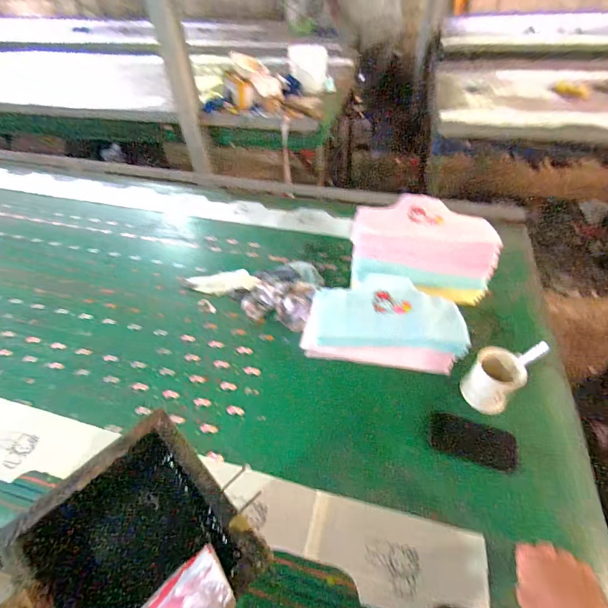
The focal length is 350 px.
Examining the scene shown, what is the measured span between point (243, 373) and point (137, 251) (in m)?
0.66

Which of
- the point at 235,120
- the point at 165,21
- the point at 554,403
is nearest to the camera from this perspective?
the point at 554,403

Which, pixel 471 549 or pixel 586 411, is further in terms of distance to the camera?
pixel 586 411

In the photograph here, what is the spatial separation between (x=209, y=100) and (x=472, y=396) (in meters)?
1.97

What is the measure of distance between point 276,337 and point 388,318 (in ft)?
0.92

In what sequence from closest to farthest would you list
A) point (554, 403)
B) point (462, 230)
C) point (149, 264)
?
point (554, 403), point (462, 230), point (149, 264)

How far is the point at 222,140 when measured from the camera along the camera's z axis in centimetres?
200.9

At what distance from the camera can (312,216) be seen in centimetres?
119.8

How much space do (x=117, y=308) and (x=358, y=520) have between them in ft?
2.69

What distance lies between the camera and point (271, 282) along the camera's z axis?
3.187ft

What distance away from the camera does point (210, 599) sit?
0.37m

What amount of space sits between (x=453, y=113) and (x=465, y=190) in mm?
457

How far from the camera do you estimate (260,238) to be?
1133 millimetres

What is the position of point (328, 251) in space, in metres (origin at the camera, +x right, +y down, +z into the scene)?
(0.077, -0.165, 1.095)

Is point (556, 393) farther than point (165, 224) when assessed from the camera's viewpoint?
No

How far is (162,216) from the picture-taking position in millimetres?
1392

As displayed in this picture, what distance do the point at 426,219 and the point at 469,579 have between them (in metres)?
0.73

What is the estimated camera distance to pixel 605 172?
2172 mm

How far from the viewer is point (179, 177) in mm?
2081

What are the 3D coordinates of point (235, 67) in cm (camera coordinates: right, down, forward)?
(-38.0, -131.3, 194.9)

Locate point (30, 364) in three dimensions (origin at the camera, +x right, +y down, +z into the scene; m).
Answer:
(-0.664, 0.148, 0.855)

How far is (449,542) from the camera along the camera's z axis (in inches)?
22.17

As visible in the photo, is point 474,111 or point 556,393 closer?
point 556,393
